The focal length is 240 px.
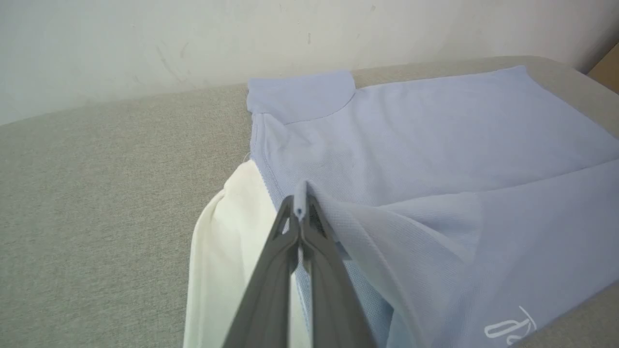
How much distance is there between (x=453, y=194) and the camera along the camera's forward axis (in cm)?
20.5

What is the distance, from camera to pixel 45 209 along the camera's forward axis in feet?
0.660

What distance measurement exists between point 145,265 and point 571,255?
33.6cm

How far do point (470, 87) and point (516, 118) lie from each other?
0.075m

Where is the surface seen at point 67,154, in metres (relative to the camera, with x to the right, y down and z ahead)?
(-0.260, -0.015, 0.248)

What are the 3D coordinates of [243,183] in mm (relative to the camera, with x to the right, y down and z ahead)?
(-56, 14, 208)

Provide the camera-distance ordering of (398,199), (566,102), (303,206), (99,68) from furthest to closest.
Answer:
(99,68) → (566,102) → (398,199) → (303,206)

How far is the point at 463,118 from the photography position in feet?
0.943

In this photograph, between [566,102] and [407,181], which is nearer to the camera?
[407,181]

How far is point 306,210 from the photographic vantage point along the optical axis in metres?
0.089

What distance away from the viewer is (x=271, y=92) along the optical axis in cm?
31.3

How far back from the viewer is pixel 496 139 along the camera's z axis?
0.870 ft

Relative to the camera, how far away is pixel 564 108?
0.308 meters

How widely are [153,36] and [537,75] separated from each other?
642 millimetres

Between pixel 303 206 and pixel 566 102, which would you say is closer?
pixel 303 206

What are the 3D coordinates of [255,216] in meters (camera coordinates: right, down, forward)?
(-0.042, 0.039, 0.190)

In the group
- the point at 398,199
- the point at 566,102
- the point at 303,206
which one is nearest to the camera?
the point at 303,206

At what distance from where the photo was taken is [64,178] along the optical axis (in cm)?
22.5

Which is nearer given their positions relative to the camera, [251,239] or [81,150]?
[251,239]

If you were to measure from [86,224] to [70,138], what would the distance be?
0.482 feet

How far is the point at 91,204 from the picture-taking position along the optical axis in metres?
0.204

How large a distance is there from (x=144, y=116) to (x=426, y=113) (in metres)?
0.347

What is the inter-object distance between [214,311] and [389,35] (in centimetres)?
56.5
